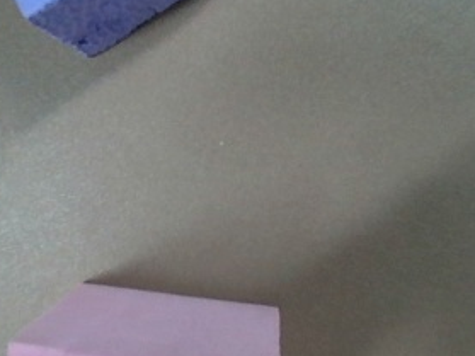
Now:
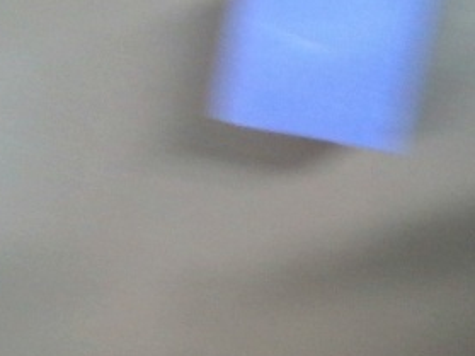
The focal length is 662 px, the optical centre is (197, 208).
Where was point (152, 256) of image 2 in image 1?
out of view
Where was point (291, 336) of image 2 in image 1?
out of view
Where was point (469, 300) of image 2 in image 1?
out of view
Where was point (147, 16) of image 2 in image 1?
out of view
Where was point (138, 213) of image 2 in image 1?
out of view
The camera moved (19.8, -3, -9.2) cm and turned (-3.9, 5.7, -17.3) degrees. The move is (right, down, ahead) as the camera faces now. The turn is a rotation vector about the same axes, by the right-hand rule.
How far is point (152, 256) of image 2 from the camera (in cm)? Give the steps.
Match in image 1: out of view, so can't triangulate
Estimated depth ≈ 28.8 cm
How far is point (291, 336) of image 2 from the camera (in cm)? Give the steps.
Match in image 1: out of view, so can't triangulate
Estimated depth ≈ 29.3 cm
